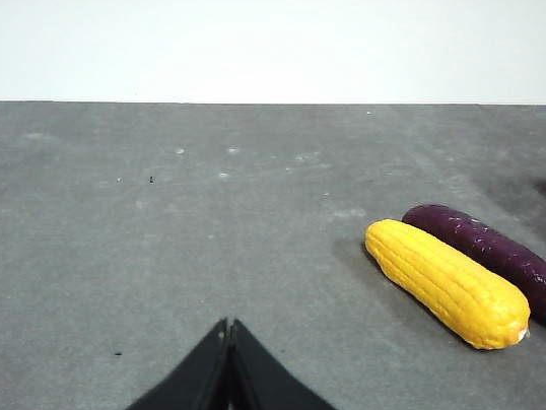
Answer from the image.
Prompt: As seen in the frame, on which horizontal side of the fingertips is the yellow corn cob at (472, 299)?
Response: right

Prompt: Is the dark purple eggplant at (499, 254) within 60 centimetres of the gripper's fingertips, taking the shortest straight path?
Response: yep

